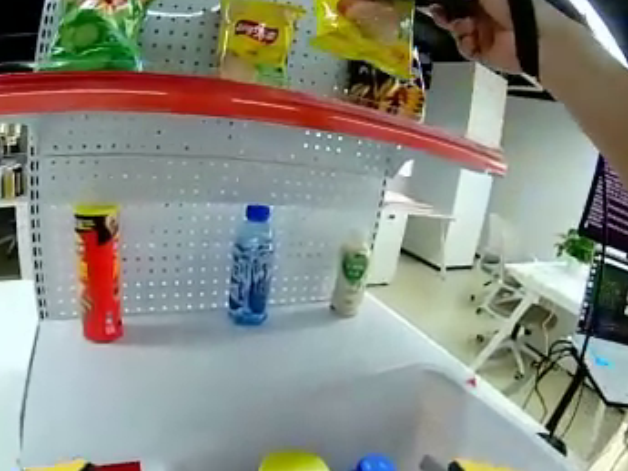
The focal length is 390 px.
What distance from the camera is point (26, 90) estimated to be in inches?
9.54

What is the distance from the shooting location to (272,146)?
2.266 ft

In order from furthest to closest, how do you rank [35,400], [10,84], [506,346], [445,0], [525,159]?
[525,159], [506,346], [35,400], [445,0], [10,84]

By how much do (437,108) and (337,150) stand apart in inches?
169.37

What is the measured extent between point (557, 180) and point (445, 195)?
5.467 ft

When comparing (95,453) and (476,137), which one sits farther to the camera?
(476,137)

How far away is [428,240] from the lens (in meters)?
4.56

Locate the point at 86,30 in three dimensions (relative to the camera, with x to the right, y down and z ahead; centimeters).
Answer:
(-21.5, -21.5, 29.3)

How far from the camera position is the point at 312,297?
0.82 metres

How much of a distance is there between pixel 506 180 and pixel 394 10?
5326mm

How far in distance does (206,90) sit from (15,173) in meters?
2.50

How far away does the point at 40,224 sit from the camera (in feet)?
1.70

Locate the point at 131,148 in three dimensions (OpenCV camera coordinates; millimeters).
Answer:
(-291, -150, 567)

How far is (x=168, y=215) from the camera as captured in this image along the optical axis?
63.0cm

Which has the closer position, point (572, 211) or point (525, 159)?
point (572, 211)

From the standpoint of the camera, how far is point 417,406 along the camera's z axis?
0.49m

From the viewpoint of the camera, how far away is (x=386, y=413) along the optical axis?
1.545ft

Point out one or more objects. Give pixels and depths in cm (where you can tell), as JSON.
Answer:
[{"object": "smaller yellow bag", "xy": [259, 39], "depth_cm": 50.8}, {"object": "blue water bottle", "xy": [253, 264]}, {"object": "white shopping basket", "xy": [503, 424], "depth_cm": 39.8}, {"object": "small pale bottle", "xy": [352, 279], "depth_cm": 74.6}, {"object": "green chip bag", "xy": [99, 28], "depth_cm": 29.9}, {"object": "red shelf", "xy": [222, 100], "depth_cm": 33.4}]
